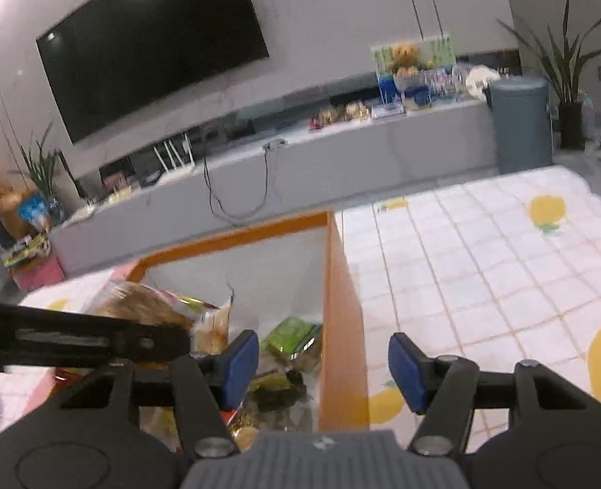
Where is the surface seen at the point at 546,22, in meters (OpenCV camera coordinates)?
(1.214, -1.148, 1.330)

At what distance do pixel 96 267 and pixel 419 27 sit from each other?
7.120 ft

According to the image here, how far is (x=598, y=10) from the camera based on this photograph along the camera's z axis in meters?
1.202

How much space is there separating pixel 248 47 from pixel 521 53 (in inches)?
52.48

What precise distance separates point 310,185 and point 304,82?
0.519 metres

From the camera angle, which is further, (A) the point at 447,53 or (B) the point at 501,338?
(A) the point at 447,53

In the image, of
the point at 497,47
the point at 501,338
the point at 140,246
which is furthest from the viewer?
the point at 140,246

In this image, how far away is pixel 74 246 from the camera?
1931mm

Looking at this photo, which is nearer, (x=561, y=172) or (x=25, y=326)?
(x=25, y=326)

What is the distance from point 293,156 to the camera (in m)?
1.582

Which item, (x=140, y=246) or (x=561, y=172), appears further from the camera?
(x=140, y=246)

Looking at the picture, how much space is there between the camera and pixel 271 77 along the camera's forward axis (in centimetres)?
166.6

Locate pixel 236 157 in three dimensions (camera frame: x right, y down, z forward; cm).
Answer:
(-29.7, -39.9, 166.1)

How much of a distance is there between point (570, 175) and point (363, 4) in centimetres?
141.1

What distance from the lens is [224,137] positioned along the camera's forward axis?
183.5cm

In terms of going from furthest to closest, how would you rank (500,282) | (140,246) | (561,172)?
(140,246) → (561,172) → (500,282)

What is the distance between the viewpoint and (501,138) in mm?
1313

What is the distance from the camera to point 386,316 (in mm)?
359

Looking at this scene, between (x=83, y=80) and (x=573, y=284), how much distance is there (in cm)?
215.1

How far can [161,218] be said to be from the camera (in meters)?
1.793

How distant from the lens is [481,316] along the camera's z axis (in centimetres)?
31.1

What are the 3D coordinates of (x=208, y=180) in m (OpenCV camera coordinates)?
(-0.425, -0.294, 1.670)

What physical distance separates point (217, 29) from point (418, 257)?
1.541 metres
